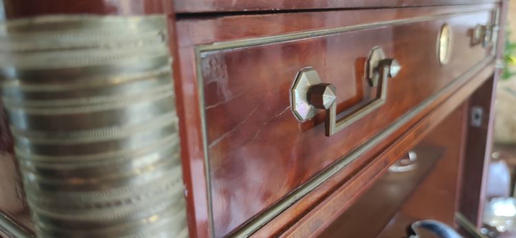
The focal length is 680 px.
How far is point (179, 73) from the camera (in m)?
0.45
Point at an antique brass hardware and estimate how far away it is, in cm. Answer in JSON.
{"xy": [327, 92], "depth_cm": 53.8}
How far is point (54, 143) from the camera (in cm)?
41.9
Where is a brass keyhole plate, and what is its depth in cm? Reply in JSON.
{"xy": [444, 45], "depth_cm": 81.1}
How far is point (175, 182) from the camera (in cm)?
44.9
